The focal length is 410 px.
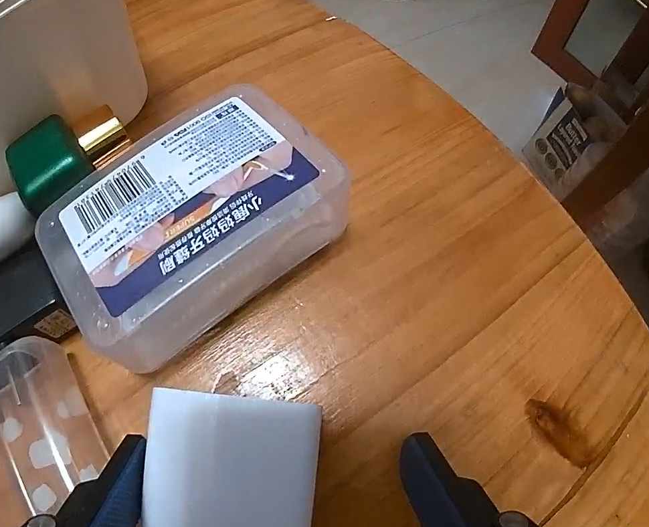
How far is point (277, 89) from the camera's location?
0.565ft

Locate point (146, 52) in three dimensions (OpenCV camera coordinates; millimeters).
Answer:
(-89, -116, 184)

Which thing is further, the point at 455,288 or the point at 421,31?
the point at 421,31

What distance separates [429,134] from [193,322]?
12.2 cm

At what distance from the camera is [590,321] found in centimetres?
13.8

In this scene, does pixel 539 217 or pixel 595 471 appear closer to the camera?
pixel 595 471

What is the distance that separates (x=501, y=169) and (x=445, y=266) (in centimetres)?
5.7

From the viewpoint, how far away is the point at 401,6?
1258mm

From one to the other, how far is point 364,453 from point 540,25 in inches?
73.07

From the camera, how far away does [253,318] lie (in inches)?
5.14

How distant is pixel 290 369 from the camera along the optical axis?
0.12 meters

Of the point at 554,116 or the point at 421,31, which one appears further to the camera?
the point at 421,31

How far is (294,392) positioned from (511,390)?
74 millimetres

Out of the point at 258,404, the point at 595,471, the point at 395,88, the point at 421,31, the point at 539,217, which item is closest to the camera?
the point at 258,404

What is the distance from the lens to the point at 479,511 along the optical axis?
0.07 meters

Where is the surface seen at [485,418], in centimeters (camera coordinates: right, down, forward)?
(5.4, 4.9, 12.1)

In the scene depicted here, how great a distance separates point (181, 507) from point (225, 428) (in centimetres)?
2.3

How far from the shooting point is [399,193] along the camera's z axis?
0.15 meters

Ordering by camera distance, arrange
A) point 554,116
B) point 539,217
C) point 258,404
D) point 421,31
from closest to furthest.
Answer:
point 258,404
point 539,217
point 554,116
point 421,31

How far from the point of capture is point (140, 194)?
11.0 cm

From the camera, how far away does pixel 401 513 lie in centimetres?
10.8

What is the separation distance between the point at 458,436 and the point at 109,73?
17.6cm

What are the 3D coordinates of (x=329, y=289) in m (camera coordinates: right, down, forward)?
(0.002, 0.008, 0.136)
